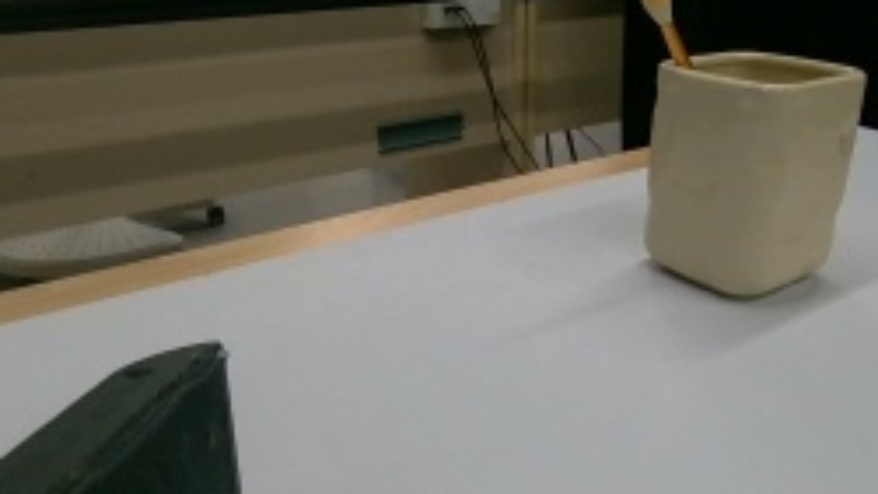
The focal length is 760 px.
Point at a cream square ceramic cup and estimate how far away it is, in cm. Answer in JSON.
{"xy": [757, 110], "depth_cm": 33.7}
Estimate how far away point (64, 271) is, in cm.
171.8
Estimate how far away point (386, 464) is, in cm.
27.2
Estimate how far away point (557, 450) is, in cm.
27.9
